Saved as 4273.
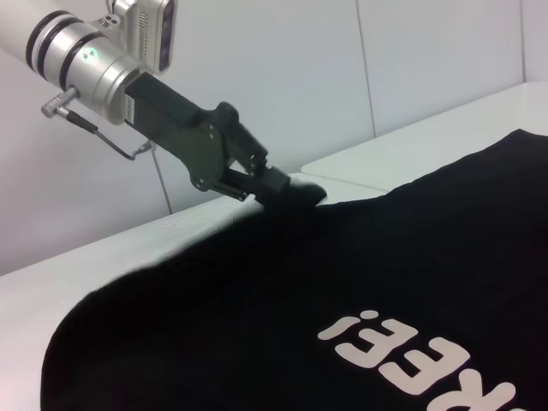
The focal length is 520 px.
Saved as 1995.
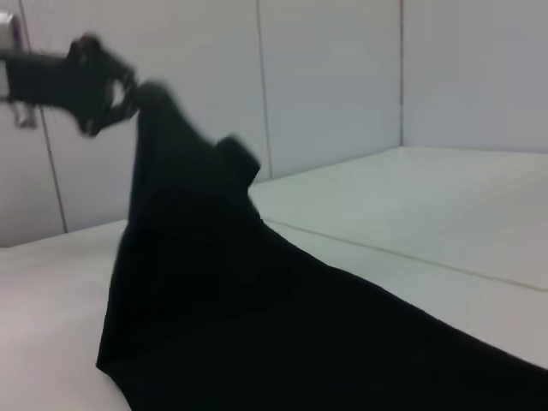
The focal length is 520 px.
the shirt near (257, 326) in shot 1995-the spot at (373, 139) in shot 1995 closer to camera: The shirt near (257, 326) in shot 1995
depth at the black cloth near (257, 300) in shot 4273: 45.1 centimetres
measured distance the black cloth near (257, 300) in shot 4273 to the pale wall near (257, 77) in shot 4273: 45.4 centimetres
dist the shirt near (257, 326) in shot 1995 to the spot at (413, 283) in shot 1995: 15.7 centimetres
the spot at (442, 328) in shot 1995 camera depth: 39.4 centimetres
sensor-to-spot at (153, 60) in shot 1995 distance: 83.4 centimetres
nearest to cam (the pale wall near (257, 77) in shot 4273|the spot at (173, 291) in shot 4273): The spot at (173, 291) in shot 4273
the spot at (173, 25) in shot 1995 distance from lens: 84.3 centimetres
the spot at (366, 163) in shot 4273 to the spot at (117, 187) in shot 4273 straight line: 37.3 centimetres
